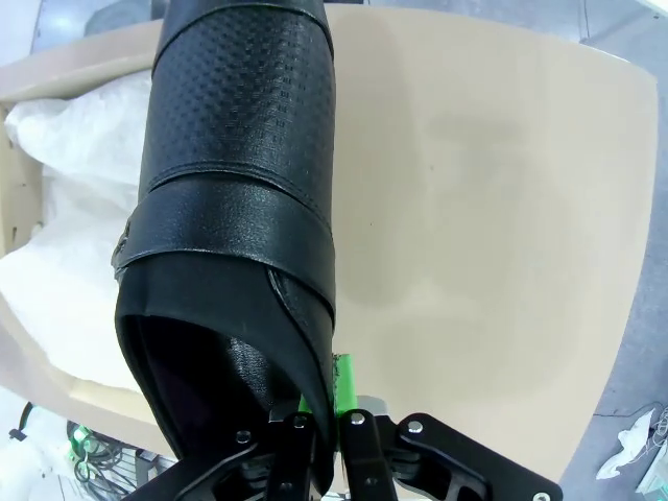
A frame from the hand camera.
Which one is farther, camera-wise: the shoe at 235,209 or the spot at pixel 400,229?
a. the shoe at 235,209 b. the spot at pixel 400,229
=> b.
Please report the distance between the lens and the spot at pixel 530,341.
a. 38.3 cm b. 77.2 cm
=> a.
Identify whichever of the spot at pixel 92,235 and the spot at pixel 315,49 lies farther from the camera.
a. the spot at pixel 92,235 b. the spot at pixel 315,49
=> a.
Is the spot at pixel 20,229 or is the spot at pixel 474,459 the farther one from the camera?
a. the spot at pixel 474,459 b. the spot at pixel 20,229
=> b.
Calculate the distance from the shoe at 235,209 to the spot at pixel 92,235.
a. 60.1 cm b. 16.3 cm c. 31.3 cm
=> c.
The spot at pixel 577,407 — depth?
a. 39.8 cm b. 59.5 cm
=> a.
